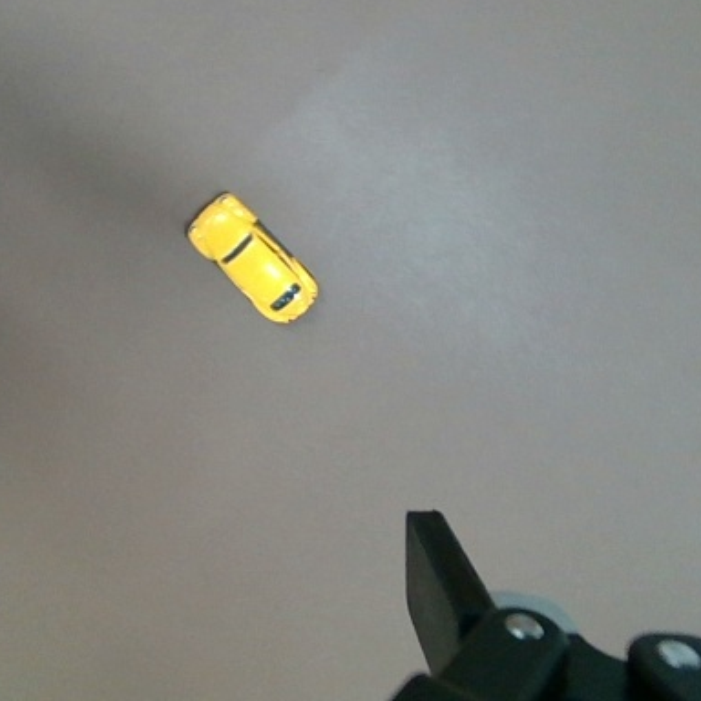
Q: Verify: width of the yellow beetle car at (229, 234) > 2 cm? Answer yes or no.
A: yes
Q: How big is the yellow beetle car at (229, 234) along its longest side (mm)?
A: 105 mm
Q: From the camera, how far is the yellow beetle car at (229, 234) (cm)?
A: 50.3 cm
